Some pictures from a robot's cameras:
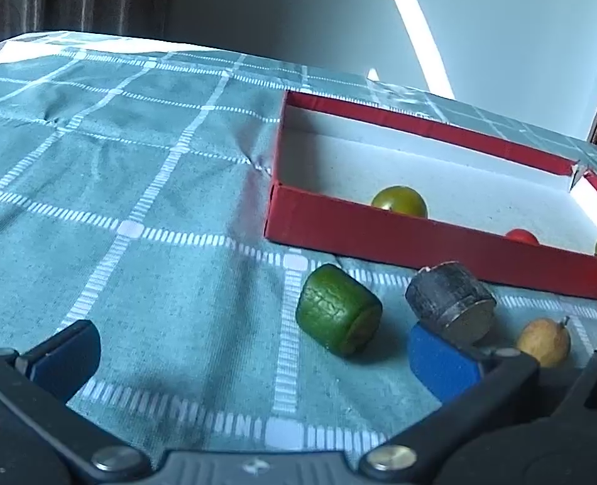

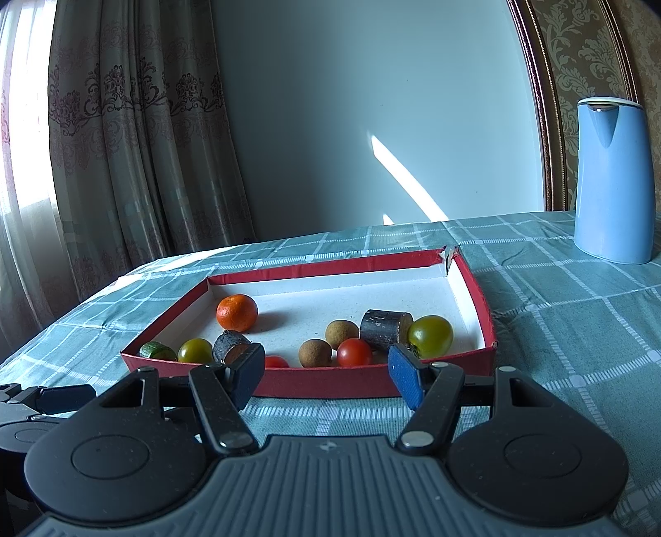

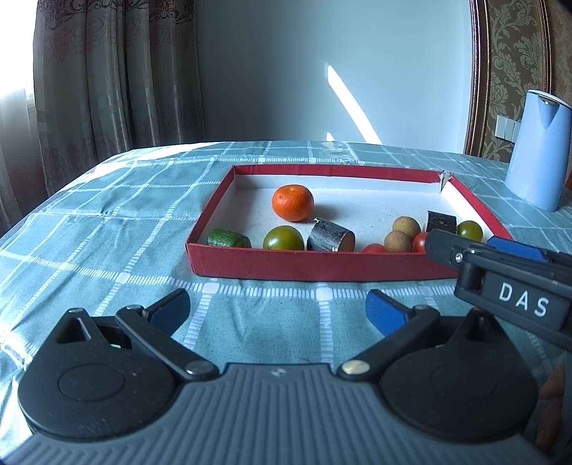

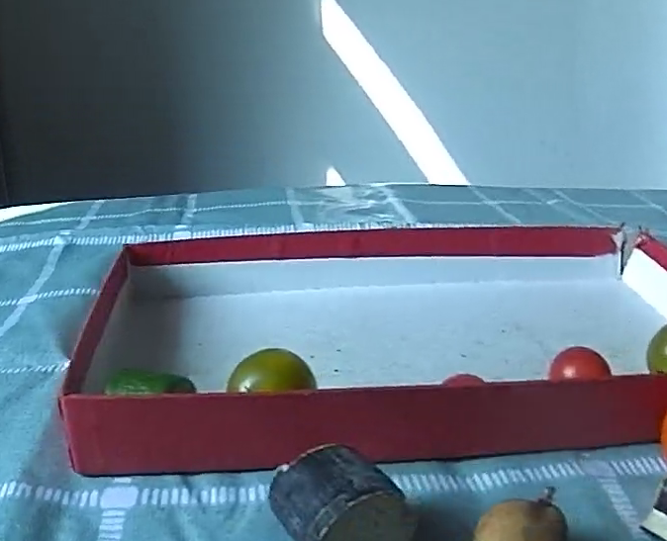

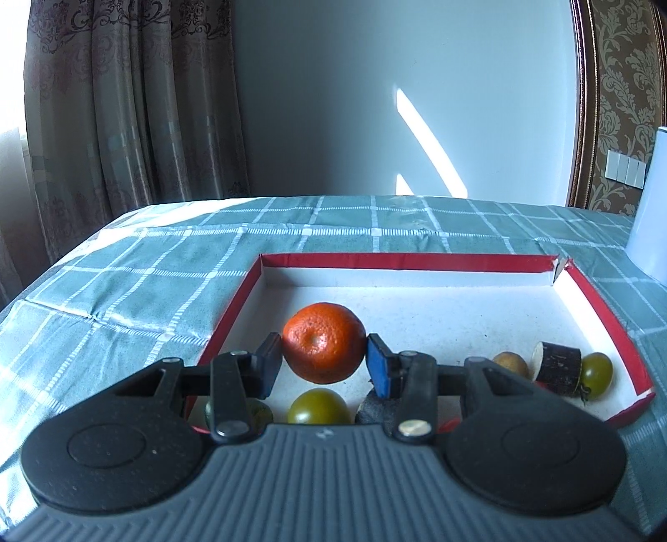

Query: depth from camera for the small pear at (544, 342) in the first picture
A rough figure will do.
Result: 201 millimetres
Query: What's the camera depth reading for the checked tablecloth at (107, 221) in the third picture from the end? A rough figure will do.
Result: 297 millimetres
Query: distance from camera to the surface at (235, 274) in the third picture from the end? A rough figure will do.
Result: 212 millimetres
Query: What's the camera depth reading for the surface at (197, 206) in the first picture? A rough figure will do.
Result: 268 millimetres
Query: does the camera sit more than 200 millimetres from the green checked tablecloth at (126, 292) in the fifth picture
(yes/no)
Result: yes
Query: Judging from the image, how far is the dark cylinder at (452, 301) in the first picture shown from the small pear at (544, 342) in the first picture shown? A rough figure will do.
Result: 55 millimetres
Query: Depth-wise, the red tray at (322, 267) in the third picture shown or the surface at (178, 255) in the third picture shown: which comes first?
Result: the red tray at (322, 267) in the third picture shown
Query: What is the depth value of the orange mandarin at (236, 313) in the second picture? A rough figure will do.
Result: 302 millimetres
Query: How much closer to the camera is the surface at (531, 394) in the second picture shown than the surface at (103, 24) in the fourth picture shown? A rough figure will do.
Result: 1149 millimetres
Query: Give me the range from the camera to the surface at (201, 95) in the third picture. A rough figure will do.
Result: 1175 millimetres
